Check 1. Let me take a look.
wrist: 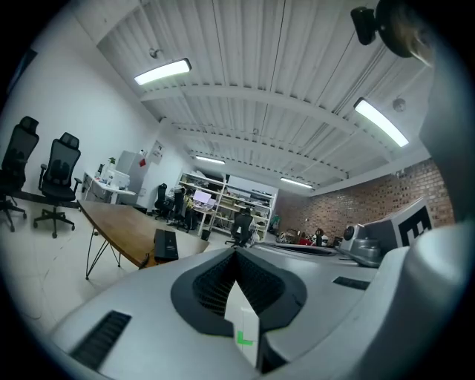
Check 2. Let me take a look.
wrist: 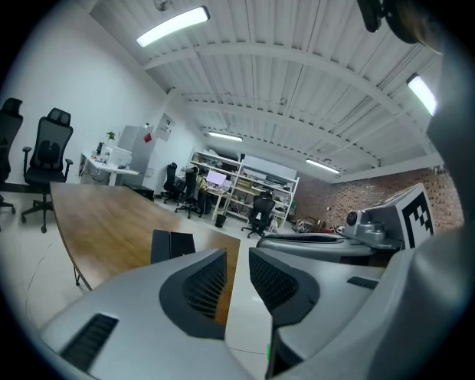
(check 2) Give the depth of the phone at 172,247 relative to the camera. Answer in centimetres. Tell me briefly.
About 25 centimeters.
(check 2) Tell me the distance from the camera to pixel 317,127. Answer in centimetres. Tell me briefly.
The depth is 193 centimeters.
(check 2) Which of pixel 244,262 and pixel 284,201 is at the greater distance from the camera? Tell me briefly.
Farther: pixel 284,201
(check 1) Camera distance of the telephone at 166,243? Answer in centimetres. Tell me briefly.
I'd say 45 centimeters.
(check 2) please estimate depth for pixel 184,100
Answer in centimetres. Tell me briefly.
238 centimeters from the camera.
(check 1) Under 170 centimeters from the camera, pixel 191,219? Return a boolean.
False
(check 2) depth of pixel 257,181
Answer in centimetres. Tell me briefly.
Pixel 257,181 sits about 342 centimeters away.
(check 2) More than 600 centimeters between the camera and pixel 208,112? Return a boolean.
False
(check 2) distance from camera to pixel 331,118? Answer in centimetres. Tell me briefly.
151 centimeters.
